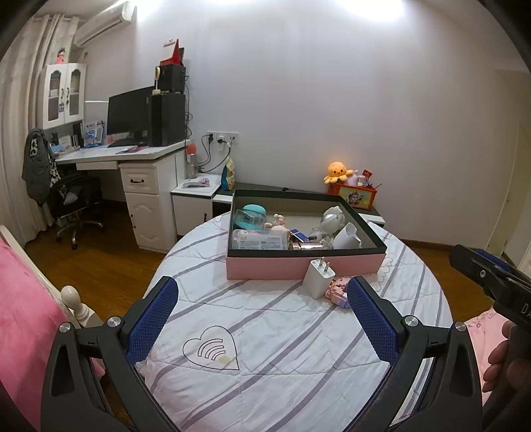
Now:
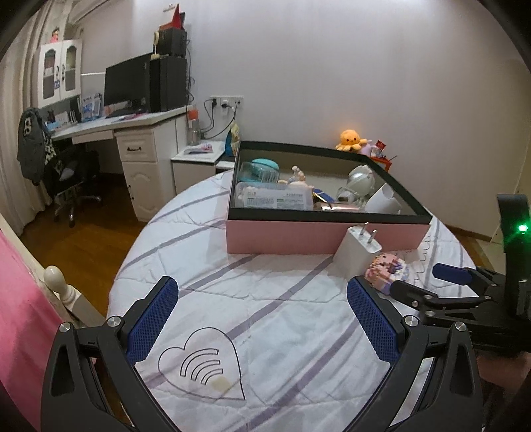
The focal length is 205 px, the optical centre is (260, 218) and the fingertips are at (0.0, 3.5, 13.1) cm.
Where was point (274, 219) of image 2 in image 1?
[259, 256]
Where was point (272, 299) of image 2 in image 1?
[257, 309]
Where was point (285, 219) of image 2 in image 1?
[266, 256]
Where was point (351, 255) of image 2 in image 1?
[313, 280]
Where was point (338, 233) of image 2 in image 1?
[305, 264]
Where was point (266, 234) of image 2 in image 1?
[253, 266]
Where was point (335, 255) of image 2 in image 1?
[303, 280]
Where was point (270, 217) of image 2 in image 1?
[256, 255]
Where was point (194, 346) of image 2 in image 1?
[207, 337]
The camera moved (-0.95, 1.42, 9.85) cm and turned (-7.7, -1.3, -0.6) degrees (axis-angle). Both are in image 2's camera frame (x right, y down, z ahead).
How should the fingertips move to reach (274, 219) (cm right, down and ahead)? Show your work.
Match in image 1: (259, 256)
Lens distortion: too large to triangulate
Estimated depth ≈ 19.6 cm
Right of the camera = (x − centre x) × depth / focal length = (274 − 260) × 19.6 / 205 = 1.3 cm
Down from the camera = (y − centre y) × depth / focal length = (219 − 218) × 19.6 / 205 = 0.1 cm
Offset = (right, down, depth) − fingertips = (1.3, 0.1, 19.6) − (0.0, 3.5, 13.1) = (1.3, -3.4, 6.5) cm
Would the fingertips close on that exact spot? no
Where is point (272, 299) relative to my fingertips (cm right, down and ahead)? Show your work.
Match in image 1: (257, 309)
Lens distortion: too large to triangulate
Estimated depth ≈ 17.4 cm
Right of the camera ≈ 1.1 cm
Down from the camera ≈ 7.2 cm
Offset = (right, down, depth) − fingertips = (1.1, 7.2, 17.4) − (0.0, 3.5, 13.1) = (1.1, 3.7, 4.3) cm
Would the fingertips close on that exact spot? no
